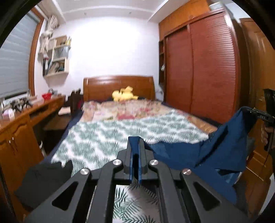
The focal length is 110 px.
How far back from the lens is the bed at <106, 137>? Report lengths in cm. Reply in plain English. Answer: The picture puts the bed at <106, 137> at a depth of 80 centimeters.
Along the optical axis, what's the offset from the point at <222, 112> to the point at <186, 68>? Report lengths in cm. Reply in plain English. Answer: Measured from the camera, the point at <186, 68> sits behind the point at <222, 112> by 49 centimeters.
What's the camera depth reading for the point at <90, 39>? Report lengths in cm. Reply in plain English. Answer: The point at <90, 39> is at a depth of 164 centimeters.
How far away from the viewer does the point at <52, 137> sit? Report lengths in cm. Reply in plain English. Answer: Looking through the camera, the point at <52, 137> is about 103 centimeters away.
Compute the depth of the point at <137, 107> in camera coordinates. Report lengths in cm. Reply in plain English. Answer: The point at <137, 107> has a depth from the camera of 169 centimeters.
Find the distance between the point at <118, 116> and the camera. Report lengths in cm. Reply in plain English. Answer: The distance between the camera and the point at <118, 116> comes out to 129 centimeters.
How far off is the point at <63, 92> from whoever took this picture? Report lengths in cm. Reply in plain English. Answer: The depth of the point at <63, 92> is 180 centimeters.
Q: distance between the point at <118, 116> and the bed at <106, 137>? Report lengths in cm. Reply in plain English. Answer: Measured in 3D, the distance from the point at <118, 116> to the bed at <106, 137> is 52 centimeters.
